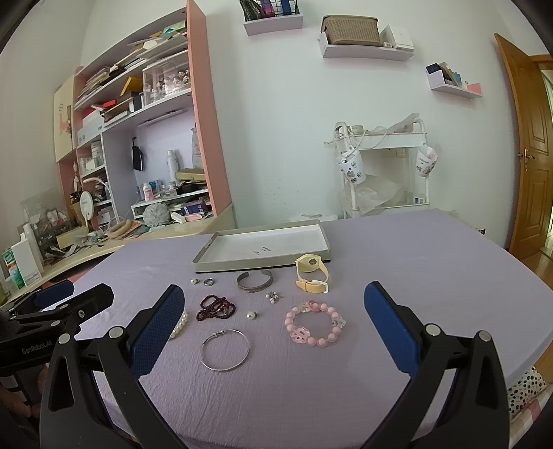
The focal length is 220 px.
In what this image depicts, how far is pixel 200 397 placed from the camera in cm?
17.6

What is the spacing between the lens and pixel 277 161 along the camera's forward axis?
107.2 centimetres

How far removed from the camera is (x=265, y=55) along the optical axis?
2.891ft

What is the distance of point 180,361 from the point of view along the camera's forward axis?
0.229m

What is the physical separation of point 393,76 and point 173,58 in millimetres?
1144

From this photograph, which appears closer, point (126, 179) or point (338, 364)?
point (338, 364)

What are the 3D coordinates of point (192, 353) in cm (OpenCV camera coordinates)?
(-11.4, 17.7, 24.4)

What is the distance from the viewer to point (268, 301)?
0.340 metres

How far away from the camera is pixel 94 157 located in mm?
888

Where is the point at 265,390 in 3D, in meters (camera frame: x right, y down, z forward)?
(-0.012, 0.183, 0.187)

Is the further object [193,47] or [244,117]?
[244,117]

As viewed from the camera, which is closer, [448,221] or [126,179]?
[448,221]

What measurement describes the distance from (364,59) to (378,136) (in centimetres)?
56.9

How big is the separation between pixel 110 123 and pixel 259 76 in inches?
32.22

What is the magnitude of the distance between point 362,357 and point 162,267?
0.496 m

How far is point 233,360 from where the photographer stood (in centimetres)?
23.1

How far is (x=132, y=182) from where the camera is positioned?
1.090 metres

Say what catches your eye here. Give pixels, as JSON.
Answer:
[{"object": "pink bracelet", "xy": [315, 327]}]
